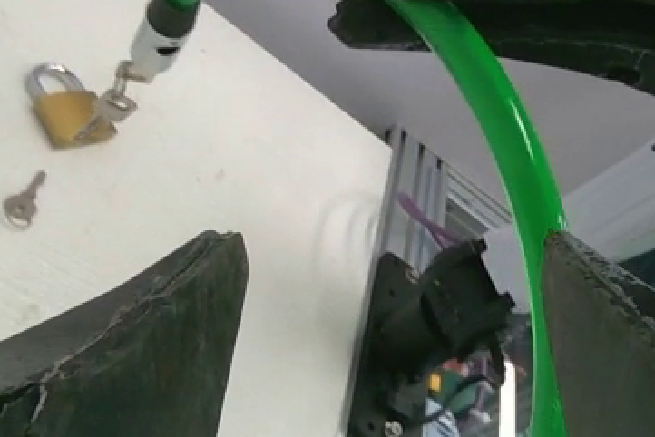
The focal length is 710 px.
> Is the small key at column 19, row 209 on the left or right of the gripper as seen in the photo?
left
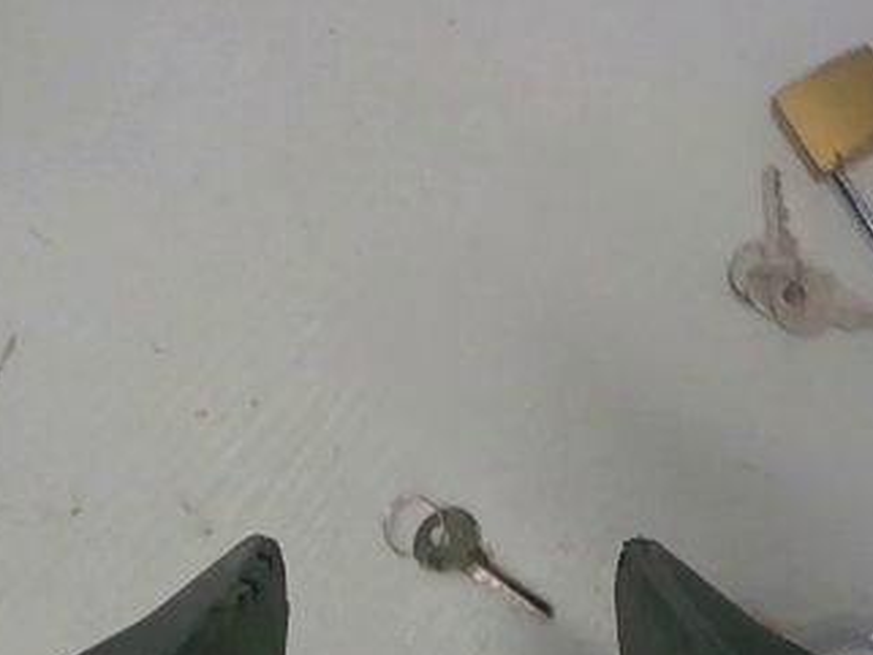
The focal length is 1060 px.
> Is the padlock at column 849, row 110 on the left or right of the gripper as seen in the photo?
right
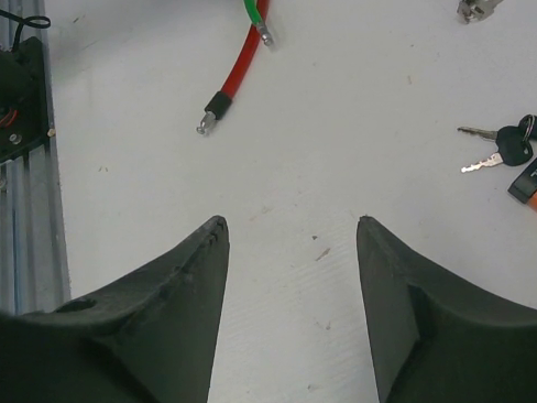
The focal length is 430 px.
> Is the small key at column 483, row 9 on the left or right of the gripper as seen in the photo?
right
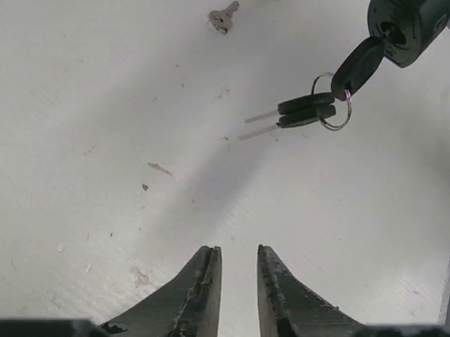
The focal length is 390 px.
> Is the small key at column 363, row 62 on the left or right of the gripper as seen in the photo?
right
